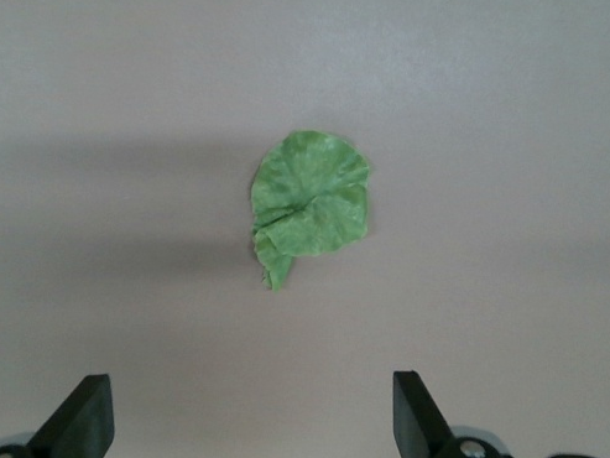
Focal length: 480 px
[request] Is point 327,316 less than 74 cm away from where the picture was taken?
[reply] Yep
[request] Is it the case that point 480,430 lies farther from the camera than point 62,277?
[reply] Yep
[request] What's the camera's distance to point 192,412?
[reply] 51.6 cm
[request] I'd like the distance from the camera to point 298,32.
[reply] 41.7 cm
